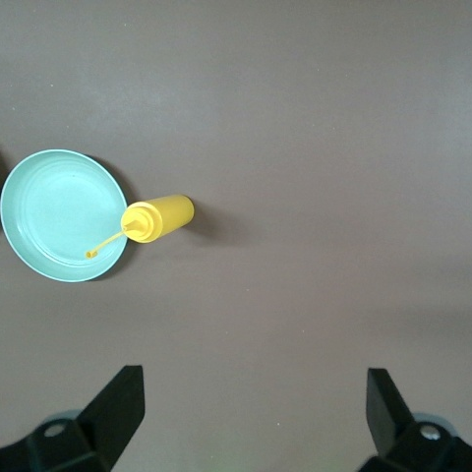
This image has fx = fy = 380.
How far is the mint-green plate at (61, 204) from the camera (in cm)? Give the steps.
True span: about 19.7 cm
Edges: (63, 149), (63, 280)
Apparent span = 280 - 149 = 131 px
Depth = focal length * true span / apparent span = 380 * 19.7 / 131 = 57.1 cm
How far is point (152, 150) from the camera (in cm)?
55.5
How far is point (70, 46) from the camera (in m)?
0.54
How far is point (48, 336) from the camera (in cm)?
62.5
